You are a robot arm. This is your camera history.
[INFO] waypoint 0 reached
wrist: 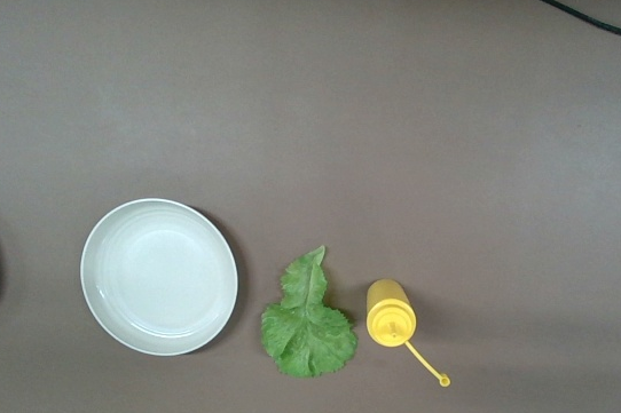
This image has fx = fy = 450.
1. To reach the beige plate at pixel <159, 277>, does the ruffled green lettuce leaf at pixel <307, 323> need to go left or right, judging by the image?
left
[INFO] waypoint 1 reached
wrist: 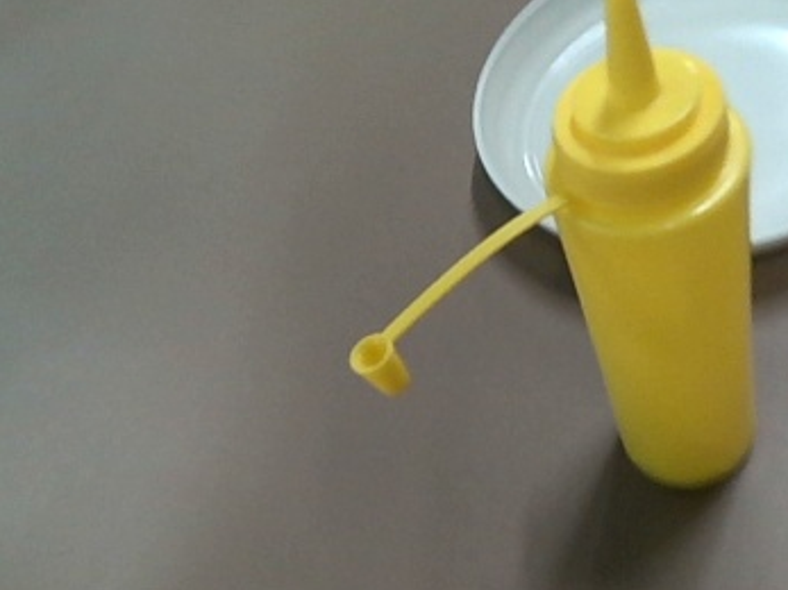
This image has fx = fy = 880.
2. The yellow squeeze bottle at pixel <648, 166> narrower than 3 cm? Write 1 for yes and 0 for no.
0
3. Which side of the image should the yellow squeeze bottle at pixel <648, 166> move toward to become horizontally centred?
left
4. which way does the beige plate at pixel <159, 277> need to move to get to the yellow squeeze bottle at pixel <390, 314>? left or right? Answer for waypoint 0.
right
